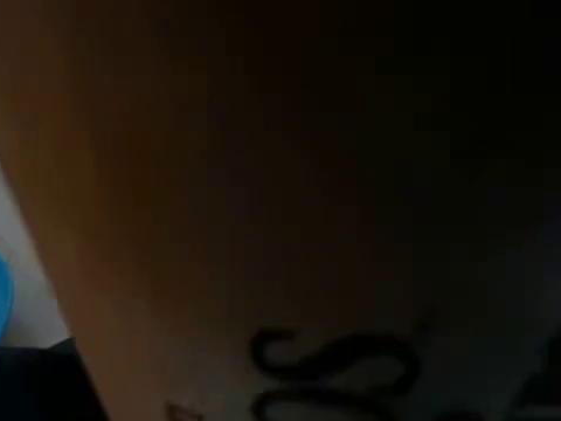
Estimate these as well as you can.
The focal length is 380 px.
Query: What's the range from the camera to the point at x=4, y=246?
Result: Around 373 millimeters.
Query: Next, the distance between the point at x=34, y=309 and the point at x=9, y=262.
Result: 66 millimeters
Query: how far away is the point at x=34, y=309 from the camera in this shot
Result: Depth: 320 millimeters.
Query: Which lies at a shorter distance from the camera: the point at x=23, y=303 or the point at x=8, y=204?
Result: the point at x=23, y=303
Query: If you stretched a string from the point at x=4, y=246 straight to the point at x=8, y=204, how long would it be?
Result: About 70 millimeters.
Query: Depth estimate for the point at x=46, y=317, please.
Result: About 316 millimeters from the camera.
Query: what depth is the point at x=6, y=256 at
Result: Depth: 363 millimeters.
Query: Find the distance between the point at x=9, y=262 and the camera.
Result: About 357 millimeters from the camera.
